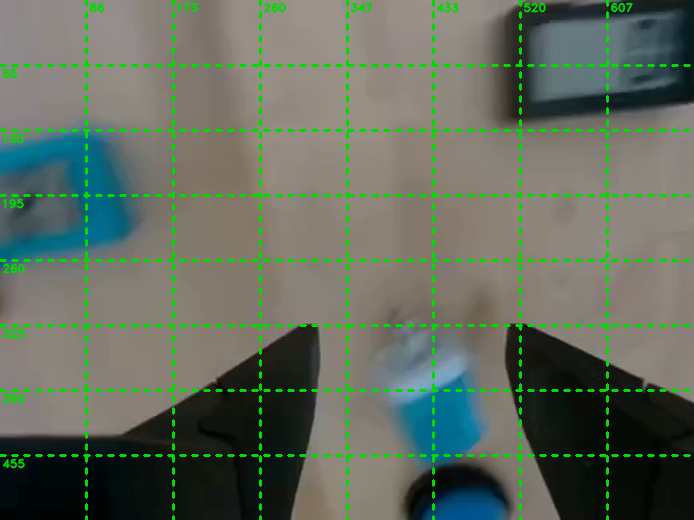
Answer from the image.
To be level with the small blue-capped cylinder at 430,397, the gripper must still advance 3.0cm.
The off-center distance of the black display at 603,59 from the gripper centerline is 6.3cm to the right.
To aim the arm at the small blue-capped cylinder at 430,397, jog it 1.0cm to the right and 3.8cm down.
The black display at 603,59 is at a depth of 14.4cm.
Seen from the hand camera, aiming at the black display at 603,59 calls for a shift up.
